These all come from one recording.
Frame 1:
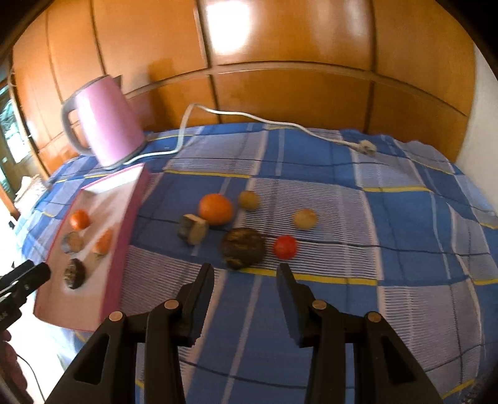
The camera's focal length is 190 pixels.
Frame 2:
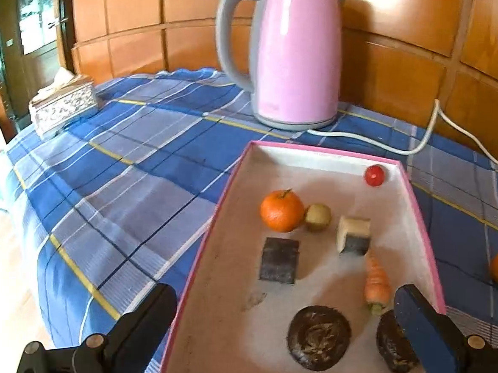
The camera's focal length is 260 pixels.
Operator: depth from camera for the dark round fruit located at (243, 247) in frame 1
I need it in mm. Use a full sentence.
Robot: The dark round fruit located at (243, 247) in frame 1 lies at roughly 187 millimeters from the camera.
